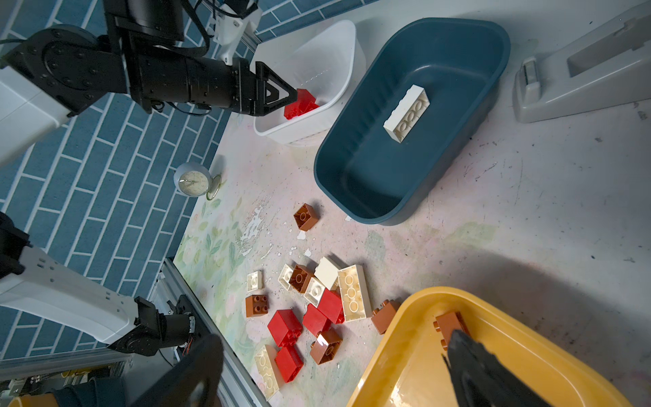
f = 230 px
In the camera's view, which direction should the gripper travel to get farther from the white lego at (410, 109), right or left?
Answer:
left
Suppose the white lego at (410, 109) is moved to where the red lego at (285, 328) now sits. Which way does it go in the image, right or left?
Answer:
left
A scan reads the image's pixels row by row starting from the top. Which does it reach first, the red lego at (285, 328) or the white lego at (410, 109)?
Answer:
the white lego
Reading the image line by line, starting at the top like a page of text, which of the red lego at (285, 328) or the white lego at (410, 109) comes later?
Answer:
the red lego
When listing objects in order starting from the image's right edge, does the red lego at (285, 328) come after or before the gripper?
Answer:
after
